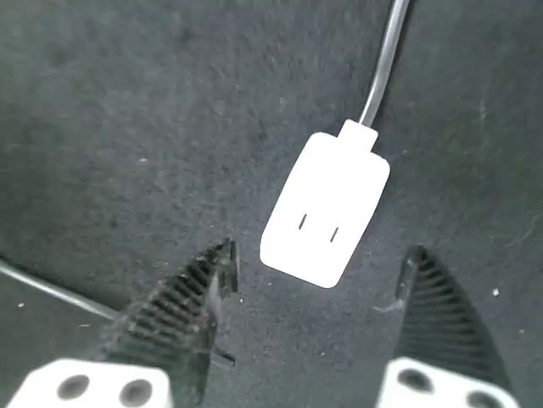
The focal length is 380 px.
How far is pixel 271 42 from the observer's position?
0.424 feet

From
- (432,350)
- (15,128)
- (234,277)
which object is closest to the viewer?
(432,350)

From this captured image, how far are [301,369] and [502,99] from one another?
142mm

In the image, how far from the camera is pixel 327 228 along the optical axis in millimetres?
127

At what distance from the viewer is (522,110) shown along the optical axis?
13.3 cm

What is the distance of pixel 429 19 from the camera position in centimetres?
12.4

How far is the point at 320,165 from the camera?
126 millimetres

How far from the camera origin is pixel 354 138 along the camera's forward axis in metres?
0.130

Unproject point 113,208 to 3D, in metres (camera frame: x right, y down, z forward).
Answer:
(-0.062, 0.004, 0.157)

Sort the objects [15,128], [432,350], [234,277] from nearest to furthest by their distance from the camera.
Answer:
[432,350], [234,277], [15,128]

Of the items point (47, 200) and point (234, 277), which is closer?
point (234, 277)

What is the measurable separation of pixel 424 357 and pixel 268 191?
0.272ft

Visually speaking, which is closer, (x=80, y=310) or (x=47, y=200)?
(x=47, y=200)

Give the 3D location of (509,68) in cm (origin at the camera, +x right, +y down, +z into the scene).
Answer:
(8.1, -4.3, 12.8)

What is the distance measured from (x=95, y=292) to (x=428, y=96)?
0.521 ft

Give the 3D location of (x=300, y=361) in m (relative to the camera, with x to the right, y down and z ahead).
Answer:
(0.016, 0.078, 0.184)

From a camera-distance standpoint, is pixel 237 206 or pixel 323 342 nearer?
pixel 237 206

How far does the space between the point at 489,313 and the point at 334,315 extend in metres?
0.066

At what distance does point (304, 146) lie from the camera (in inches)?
5.61

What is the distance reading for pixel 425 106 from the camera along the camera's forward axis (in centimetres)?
13.4

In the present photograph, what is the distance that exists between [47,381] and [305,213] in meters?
0.082

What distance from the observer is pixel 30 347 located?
0.190 meters
